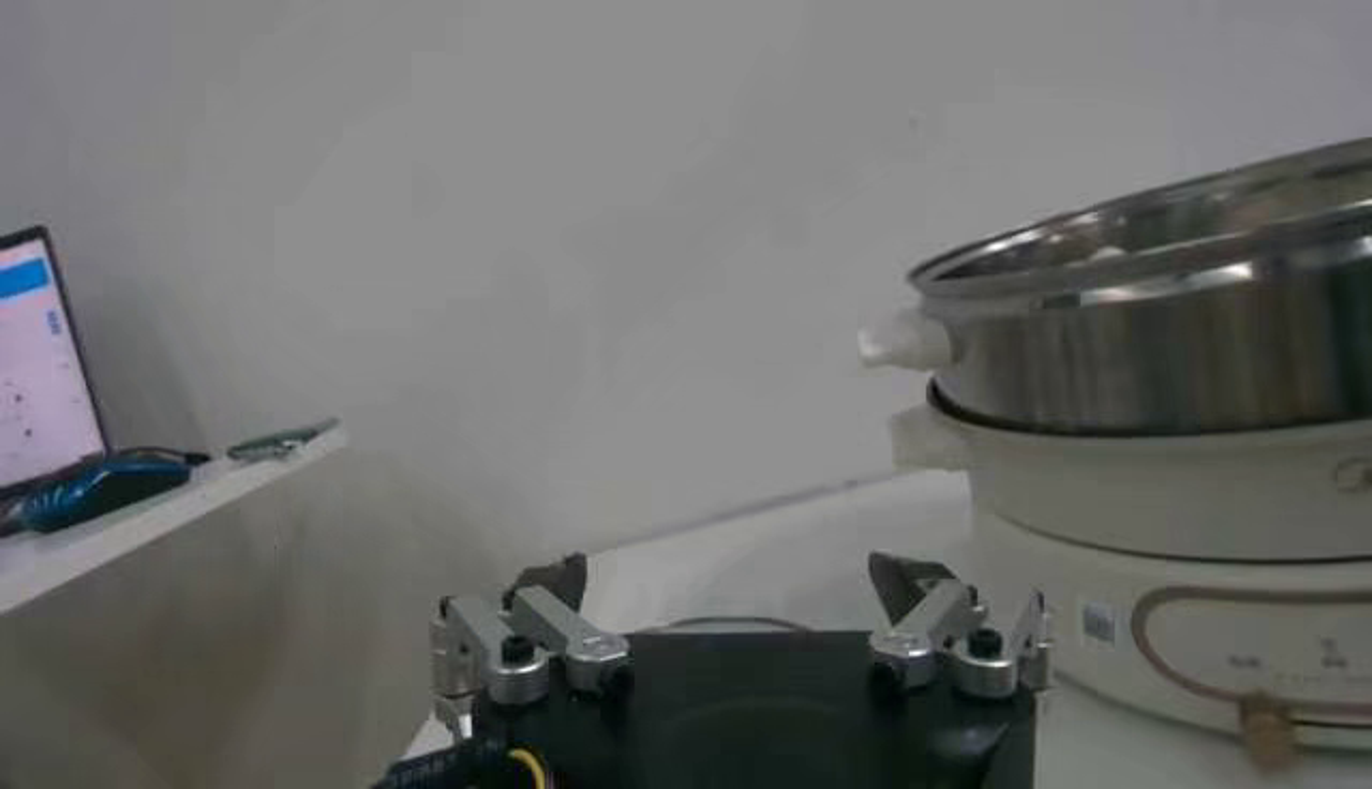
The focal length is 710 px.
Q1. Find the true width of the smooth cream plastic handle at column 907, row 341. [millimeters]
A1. 48 mm

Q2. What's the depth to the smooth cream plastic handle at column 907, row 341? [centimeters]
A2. 37 cm

